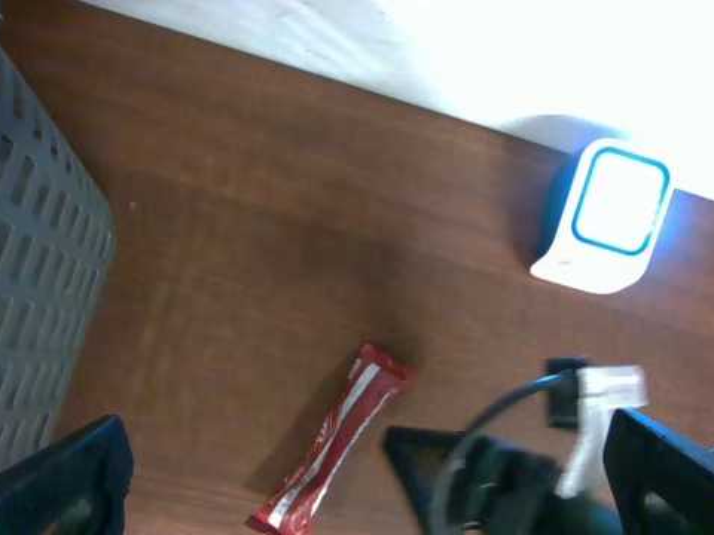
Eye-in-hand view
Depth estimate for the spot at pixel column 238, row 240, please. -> 455 mm
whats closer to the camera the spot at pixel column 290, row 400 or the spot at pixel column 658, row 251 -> the spot at pixel column 290, row 400
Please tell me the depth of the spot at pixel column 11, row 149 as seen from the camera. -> 246 mm
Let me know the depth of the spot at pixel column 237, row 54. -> 496 mm
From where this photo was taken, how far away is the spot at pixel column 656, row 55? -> 358 mm
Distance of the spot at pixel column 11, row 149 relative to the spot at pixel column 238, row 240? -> 221 mm
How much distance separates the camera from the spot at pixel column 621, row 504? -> 89 mm
